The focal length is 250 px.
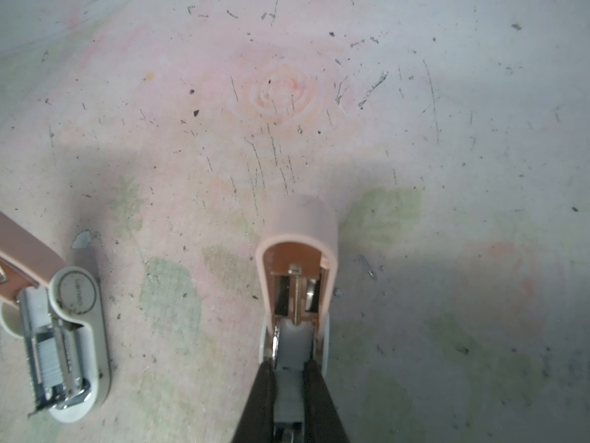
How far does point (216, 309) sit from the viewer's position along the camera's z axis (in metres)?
0.125

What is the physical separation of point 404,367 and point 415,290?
0.033 meters

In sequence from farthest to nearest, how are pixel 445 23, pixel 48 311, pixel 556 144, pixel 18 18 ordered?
pixel 18 18 → pixel 445 23 → pixel 556 144 → pixel 48 311

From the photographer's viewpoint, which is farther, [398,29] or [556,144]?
[398,29]

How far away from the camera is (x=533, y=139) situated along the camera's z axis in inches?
5.43

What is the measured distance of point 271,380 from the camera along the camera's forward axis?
0.081 m

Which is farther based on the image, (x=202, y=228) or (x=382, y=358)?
(x=202, y=228)

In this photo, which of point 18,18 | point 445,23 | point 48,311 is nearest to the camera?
point 48,311

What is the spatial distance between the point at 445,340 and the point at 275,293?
87mm

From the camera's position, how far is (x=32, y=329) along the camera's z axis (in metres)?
0.110

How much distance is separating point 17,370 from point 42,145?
0.124 metres

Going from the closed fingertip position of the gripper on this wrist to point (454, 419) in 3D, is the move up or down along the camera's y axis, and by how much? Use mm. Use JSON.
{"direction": "down", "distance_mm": 27}

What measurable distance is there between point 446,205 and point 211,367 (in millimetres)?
141

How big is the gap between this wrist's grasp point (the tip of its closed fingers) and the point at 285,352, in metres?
0.012

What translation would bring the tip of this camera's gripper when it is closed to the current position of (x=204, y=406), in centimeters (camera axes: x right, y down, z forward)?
(-3.9, 2.9, 2.2)

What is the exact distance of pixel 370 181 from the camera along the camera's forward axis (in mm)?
137

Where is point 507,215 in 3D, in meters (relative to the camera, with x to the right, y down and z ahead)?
(0.106, -0.003, 0.129)

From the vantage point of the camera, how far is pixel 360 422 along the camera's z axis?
0.109 m

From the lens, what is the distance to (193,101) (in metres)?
0.157

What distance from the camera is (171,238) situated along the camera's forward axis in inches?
5.33

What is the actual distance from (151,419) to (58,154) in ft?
0.513

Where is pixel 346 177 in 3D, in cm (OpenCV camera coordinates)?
(2.8, -2.2, 13.8)

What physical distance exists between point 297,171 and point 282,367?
9.2cm

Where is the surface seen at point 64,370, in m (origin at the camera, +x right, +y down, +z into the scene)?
(-0.105, 0.063, 0.106)

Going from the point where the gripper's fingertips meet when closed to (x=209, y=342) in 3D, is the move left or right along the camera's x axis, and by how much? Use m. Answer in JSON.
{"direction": "left", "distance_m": 0.038}

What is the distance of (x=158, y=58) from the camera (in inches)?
6.55

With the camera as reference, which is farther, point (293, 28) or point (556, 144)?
point (293, 28)
